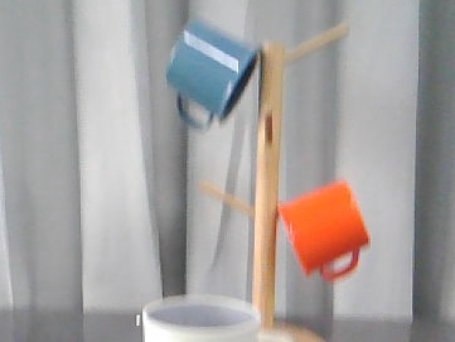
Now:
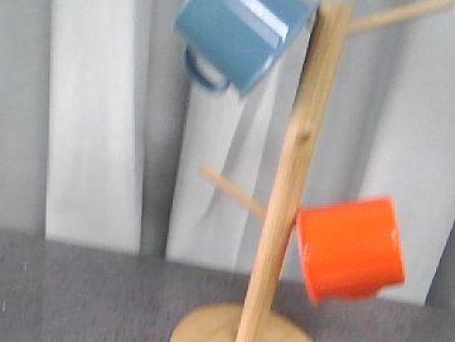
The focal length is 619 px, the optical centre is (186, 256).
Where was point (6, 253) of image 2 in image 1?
[53, 318]
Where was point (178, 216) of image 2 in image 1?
[191, 271]
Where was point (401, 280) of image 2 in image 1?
[367, 241]
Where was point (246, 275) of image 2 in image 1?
hidden
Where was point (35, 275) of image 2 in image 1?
[79, 326]
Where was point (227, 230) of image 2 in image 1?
[234, 275]
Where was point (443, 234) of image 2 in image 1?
[409, 245]
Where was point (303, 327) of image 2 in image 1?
[310, 333]
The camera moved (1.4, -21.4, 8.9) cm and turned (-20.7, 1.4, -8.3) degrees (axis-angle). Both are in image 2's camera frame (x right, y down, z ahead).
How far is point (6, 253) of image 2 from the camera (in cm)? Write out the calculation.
In image 1: (53, 318)
Lens distortion: small
Without the rotation = (53, 318) rotated by (20.7, -1.4, 8.3) degrees = (41, 69)
Shift in y = 69 - 253 = -184 px
Pixels from centre = 69 - 256 = -187 px
Depth = (focal length * move down - pixels from centre * move ahead) / shift = (619 * (-21.4) - (-187) * 8.9) / (-184) = (-13246.6 - (-1664.3)) / (-184) = -11582.3 / (-184) = 62.9 cm
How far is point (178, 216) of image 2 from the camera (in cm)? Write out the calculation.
In image 1: (191, 271)
Lens distortion: small
Without the rotation = (191, 271) rotated by (20.7, -1.4, 8.3) degrees = (190, 39)
Shift in y = 39 - 216 = -177 px
Pixels from centre = 39 - 256 = -217 px
Depth = (focal length * move down - pixels from centre * move ahead) / shift = (619 * (-21.4) - (-217) * 8.9) / (-177) = (-13246.6 - (-1931.3)) / (-177) = -11315.3 / (-177) = 63.9 cm
